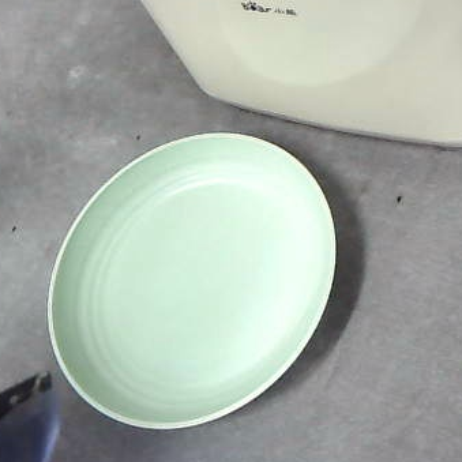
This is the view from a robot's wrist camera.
1. Operator question: is the mint-green plate at (191, 278) on the right of the gripper?
No.
2. Operator question: is the toaster at (428, 44) on the right of the gripper?
Yes.
3. Tell me the up/down offset of the toaster at (428, 44) relative to the end effector's line of sight in the wrist image. (Unit: inches) Roughly is fine.
up: 3
4. How far does the hand have to reach forward to get level with the toaster at (428, 44)? (Unit: inches) Roughly is fine.
8
5. Along the approach axis only, how far from the fingertips to the mint-green plate at (191, 278)? (Unit: inches) Roughly is fine.
10
